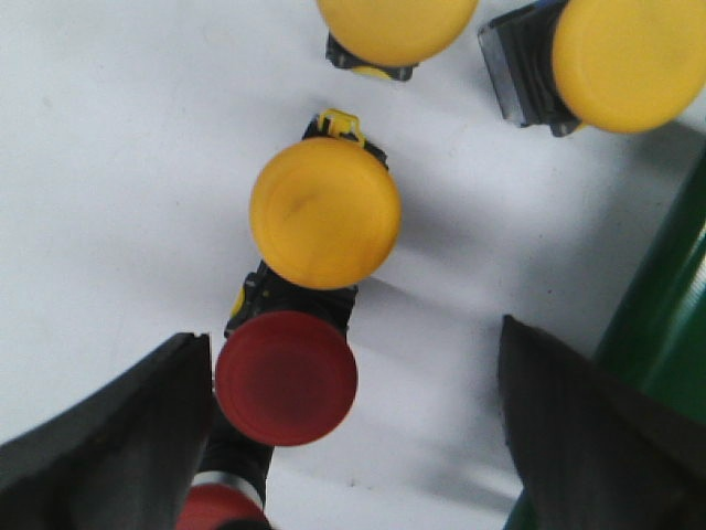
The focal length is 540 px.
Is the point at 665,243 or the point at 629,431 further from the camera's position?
the point at 665,243

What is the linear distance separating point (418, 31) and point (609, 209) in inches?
5.02

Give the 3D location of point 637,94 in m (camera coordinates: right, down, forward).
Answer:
(0.066, -0.034, 0.128)

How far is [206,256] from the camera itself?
0.21m

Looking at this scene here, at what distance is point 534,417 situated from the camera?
0.341ft

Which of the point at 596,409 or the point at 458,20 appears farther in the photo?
the point at 458,20

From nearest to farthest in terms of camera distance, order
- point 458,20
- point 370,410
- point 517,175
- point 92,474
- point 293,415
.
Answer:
point 92,474, point 458,20, point 293,415, point 517,175, point 370,410

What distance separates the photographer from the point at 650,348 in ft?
0.50

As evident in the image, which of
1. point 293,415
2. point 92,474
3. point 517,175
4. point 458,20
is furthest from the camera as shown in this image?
point 517,175

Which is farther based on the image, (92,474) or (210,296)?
(210,296)

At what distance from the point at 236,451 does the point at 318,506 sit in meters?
0.08

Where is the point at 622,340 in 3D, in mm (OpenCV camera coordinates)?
(77, 29, 157)

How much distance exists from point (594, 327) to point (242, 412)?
0.497 feet

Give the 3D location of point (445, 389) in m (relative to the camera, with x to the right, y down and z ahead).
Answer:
(0.039, 0.063, 0.230)

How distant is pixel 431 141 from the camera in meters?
0.20

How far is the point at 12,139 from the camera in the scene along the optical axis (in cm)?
19.8

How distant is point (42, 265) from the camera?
0.21m

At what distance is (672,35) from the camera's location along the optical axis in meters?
0.12

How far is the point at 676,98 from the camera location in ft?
0.42

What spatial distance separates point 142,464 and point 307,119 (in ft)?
0.46

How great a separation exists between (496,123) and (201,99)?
0.358 ft

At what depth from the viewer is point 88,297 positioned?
0.21 meters
